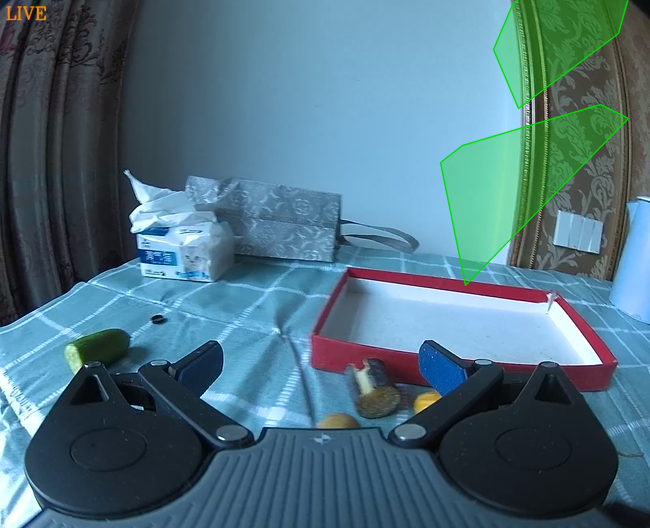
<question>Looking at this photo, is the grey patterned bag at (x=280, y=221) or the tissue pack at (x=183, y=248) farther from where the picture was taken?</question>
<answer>grey patterned bag</answer>
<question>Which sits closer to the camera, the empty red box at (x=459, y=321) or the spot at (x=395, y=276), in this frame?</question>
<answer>empty red box at (x=459, y=321)</answer>
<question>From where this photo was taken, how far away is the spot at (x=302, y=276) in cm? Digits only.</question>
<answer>45.7</answer>
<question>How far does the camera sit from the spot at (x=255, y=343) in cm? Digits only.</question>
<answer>28.5</answer>
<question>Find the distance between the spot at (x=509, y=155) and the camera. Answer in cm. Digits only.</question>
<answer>62.6</answer>
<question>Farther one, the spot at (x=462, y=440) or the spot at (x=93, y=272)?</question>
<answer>spot at (x=93, y=272)</answer>
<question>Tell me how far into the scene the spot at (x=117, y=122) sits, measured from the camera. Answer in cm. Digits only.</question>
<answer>80.1</answer>
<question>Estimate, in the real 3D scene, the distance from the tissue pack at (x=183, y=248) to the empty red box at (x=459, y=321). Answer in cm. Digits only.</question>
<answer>37.9</answer>
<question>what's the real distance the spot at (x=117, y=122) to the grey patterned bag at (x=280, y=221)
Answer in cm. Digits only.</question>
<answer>84.0</answer>
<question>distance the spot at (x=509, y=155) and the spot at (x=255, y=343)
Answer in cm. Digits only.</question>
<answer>73.6</answer>
